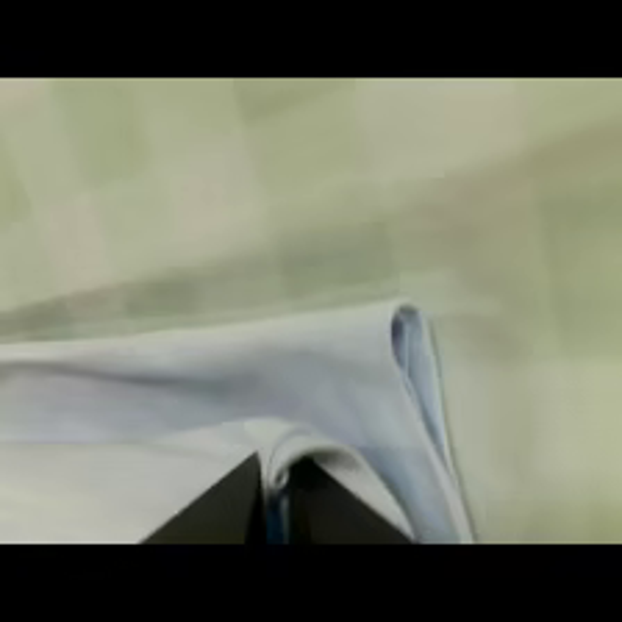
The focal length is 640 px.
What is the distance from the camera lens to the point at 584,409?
169 mm

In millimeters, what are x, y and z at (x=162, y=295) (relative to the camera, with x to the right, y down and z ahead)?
(-42, -19, 247)

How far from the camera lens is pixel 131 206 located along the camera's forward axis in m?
0.24

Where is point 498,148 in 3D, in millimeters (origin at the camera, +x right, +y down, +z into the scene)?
(57, -49, 158)

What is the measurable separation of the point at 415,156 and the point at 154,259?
0.11m

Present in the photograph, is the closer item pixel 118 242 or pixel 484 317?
pixel 484 317

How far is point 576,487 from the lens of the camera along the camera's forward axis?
17.8 centimetres

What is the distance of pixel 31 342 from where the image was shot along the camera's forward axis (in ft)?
1.01

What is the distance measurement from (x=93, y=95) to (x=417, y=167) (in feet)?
0.42

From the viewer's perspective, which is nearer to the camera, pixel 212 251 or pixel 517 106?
pixel 517 106

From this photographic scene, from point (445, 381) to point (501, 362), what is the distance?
1.8 cm

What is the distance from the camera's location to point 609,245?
5.96 inches

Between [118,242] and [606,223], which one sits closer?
[606,223]

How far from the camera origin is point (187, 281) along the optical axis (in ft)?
0.78

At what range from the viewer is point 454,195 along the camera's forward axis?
0.17 m

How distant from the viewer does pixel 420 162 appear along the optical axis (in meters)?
0.17

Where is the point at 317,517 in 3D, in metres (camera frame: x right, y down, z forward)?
(0.011, 0.040, 0.146)

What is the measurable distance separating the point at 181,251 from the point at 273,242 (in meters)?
0.04

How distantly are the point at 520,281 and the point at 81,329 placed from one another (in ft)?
0.62

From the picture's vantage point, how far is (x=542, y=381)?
17.3cm

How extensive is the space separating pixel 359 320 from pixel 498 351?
0.137 feet
